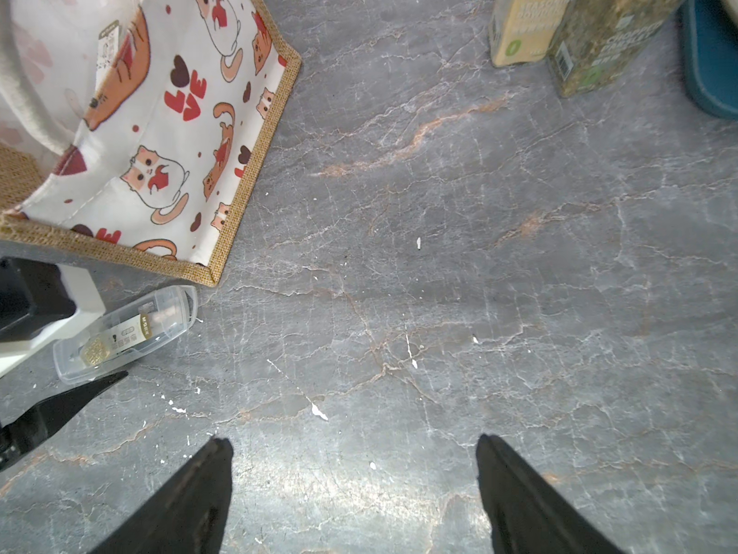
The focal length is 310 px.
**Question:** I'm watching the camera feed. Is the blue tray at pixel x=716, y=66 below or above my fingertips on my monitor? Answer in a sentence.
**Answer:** The blue tray at pixel x=716, y=66 appears above the fingertips in the photo.

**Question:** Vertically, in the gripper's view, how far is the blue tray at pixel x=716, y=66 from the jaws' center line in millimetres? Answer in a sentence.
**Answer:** According to the wrist camera, the blue tray sits relative to the claw's center line at 114 mm up.

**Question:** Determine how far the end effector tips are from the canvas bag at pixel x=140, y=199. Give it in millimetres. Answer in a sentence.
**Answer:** The gap from the gripper tips to the canvas bag is around 188 mm.

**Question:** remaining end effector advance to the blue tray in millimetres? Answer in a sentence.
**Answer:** In the gripper's forward direction, the gap from the tips to the blue tray measures 201 mm.

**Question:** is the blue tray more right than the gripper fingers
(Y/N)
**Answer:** Y.

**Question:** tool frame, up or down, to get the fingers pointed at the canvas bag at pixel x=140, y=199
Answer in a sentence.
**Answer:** To aim directly at the canvas bag at pixel x=140, y=199, the end effector must shift, in its own frame, up.

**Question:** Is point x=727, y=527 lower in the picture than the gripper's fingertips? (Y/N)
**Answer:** Y.

